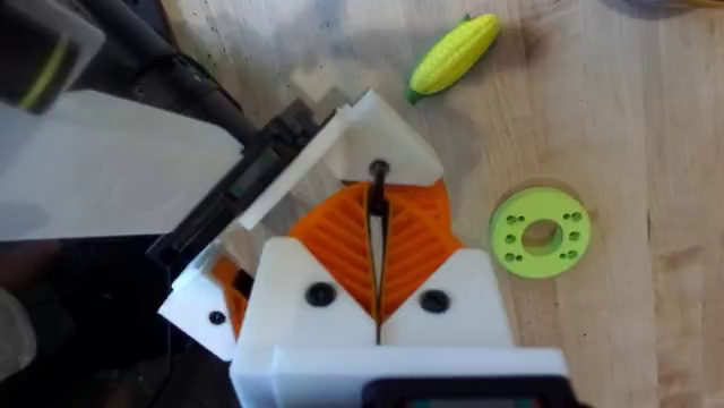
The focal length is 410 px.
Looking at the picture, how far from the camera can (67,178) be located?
13.6 centimetres

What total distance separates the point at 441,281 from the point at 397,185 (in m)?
0.094

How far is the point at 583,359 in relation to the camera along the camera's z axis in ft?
1.468

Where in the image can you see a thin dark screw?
(379,181)

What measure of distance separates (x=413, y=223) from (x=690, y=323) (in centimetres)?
42.8

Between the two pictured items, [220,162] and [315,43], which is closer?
[220,162]

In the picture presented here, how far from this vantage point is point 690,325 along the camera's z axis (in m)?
0.425

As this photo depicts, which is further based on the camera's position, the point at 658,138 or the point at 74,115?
the point at 658,138

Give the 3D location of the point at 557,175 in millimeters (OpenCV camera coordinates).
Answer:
(175, -21, 382)

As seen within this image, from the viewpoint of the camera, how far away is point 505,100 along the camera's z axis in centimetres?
36.3

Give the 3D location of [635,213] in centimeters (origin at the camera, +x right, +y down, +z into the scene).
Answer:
(25.2, 1.5, 38.9)

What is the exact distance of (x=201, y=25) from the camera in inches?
14.09

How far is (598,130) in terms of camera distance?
0.367 m

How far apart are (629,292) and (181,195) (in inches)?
16.91

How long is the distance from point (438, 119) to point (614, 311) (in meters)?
0.272

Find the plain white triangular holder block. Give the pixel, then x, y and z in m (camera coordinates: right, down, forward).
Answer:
(373, 136), at (0.003, -0.029, 0.198)

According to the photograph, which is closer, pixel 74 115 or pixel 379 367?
pixel 379 367

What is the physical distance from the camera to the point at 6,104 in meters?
0.098

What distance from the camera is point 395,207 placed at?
0.546 feet
